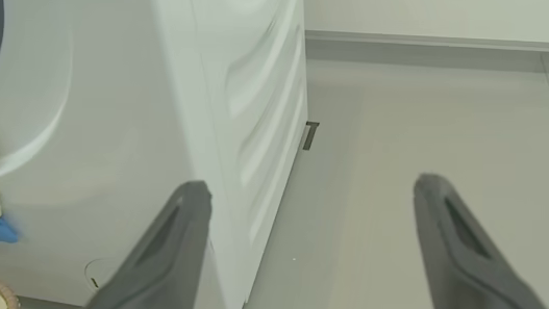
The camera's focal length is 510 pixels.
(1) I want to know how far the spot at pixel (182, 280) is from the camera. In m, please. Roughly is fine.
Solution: 0.09
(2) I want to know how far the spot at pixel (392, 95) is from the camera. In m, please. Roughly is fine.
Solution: 0.97
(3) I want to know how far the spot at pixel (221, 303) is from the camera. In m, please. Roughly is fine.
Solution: 0.57
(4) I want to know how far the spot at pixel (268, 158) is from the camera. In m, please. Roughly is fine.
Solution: 0.66
